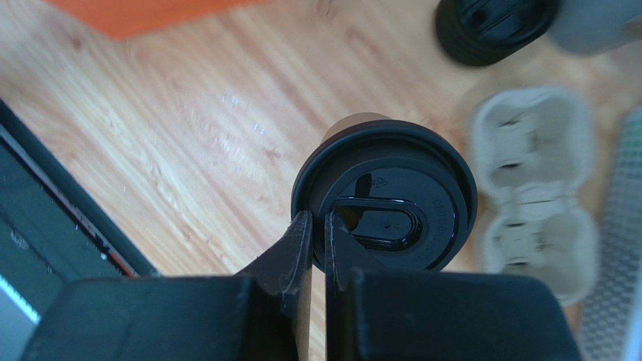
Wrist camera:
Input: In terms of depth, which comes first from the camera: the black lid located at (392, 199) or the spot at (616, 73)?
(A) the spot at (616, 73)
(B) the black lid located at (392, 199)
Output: (B) the black lid located at (392, 199)
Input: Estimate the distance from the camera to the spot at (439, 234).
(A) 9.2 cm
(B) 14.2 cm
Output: (B) 14.2 cm
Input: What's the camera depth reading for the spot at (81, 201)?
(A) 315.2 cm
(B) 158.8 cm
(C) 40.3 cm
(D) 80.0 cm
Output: (C) 40.3 cm
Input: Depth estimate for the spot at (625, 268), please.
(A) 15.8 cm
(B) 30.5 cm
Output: (B) 30.5 cm
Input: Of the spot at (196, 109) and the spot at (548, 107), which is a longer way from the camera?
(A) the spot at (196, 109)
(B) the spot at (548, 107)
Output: (A) the spot at (196, 109)
